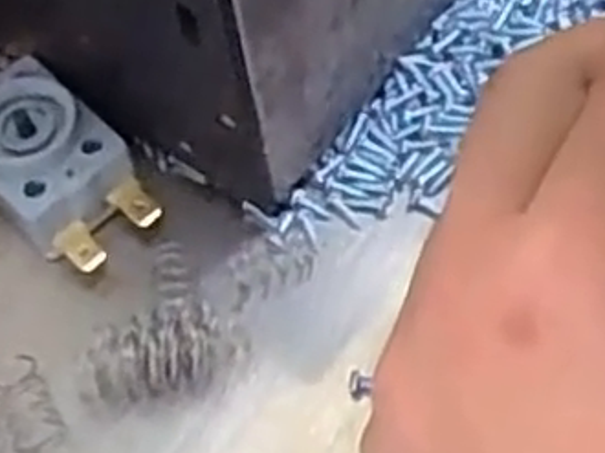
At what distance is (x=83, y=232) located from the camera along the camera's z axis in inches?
9.86

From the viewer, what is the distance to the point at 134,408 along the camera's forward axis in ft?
0.777

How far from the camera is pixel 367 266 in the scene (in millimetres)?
250

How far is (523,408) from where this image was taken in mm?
161

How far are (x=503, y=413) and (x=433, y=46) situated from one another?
0.410 feet

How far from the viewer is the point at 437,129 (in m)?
0.261

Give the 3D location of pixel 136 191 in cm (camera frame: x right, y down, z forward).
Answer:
(-3.5, -0.7, 25.5)

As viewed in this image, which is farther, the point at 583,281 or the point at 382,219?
the point at 382,219

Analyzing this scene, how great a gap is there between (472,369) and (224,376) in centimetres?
8.3

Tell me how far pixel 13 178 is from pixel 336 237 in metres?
0.068

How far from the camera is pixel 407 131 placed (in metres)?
0.262

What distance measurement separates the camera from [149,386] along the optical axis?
0.236m

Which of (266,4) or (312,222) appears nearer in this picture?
(266,4)

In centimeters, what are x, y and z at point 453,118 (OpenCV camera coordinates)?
(3.4, -2.4, 26.3)

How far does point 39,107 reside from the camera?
0.253 metres

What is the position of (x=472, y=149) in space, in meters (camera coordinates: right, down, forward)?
(0.029, -0.013, 0.200)

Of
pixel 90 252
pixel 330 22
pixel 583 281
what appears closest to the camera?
pixel 583 281

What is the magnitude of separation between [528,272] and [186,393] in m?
0.096

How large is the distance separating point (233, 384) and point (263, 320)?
1.4cm

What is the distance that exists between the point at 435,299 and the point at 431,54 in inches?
3.99

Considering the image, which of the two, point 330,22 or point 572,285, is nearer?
point 572,285

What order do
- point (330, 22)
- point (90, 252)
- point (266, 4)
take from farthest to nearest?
1. point (90, 252)
2. point (330, 22)
3. point (266, 4)

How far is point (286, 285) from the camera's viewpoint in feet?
0.811
